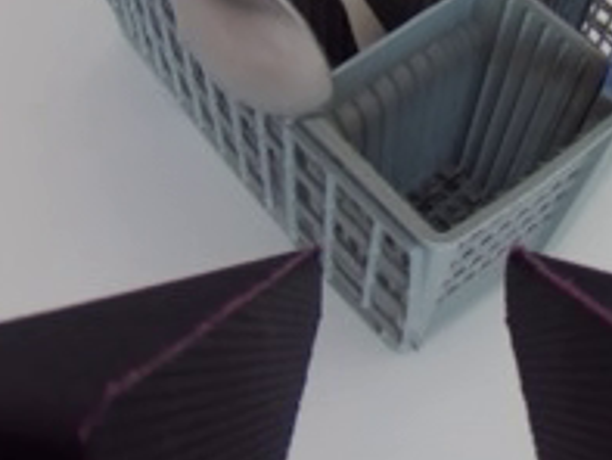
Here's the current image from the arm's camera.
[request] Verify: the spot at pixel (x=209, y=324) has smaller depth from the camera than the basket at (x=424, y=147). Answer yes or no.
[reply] yes
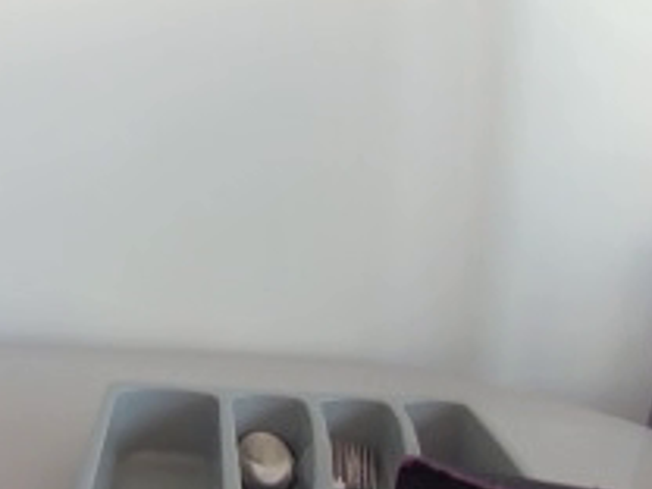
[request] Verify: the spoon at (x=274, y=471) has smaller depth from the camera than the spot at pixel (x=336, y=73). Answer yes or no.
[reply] yes
